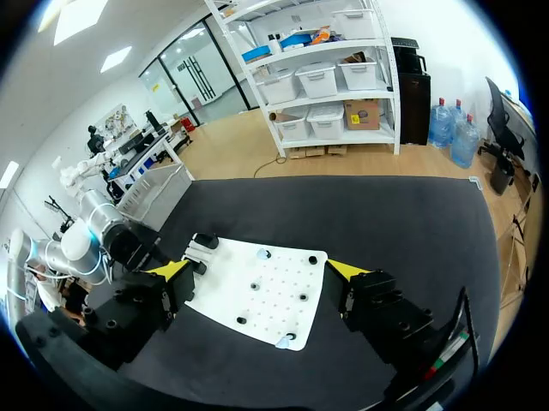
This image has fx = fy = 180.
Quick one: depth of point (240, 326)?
About 22.8 centimeters.
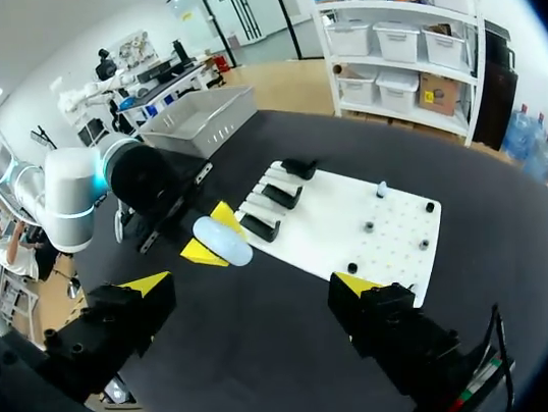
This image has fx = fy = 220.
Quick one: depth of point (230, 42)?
About 336.0 centimeters.
